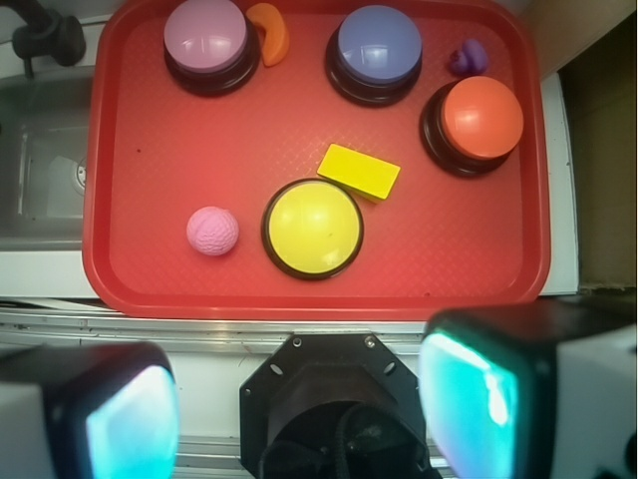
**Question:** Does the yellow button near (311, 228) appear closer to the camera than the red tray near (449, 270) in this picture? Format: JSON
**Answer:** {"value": true}

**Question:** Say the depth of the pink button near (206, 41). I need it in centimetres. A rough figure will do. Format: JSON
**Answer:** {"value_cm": 27}

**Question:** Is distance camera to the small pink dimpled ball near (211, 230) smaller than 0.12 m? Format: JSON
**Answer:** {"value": false}

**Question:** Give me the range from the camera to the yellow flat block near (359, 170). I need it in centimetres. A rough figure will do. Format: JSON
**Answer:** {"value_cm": 28}

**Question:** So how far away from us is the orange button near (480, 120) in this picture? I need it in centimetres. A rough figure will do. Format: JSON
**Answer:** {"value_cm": 26}

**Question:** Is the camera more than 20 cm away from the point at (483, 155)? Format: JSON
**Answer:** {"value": true}

